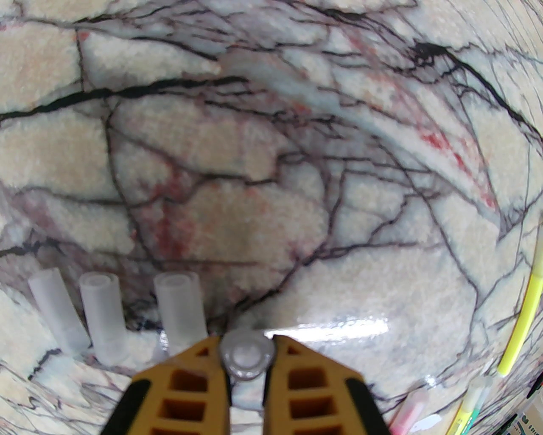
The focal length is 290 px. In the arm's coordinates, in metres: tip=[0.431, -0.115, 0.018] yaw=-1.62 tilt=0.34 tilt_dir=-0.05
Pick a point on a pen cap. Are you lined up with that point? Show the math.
Pen cap: at (48, 287)
Where the gripper would land: (231, 326)
Gap right in the image: about -0.074 m
Gap up in the image: about 0.014 m
Image right, in the arm's axes = (cos(yaw), sin(yaw)) = (cos(-1.62), sin(-1.62)) = (-0.049, -0.999)
Image up, in the arm's axes = (-sin(yaw), cos(yaw)) = (0.999, -0.049)
Move = gap right * image right + gap up * image up = -0.074 * (-0.049, -0.999) + 0.014 * (0.999, -0.049) = (0.018, 0.073) m
Goal = tip + move = (0.431, -0.115) + (0.018, 0.073) = (0.449, -0.042) m
Length of the move = sqrt(0.018^2 + 0.073^2) = 0.075 m
Lined up (within 0.02 m)? 0.075 >= 0.02, so no
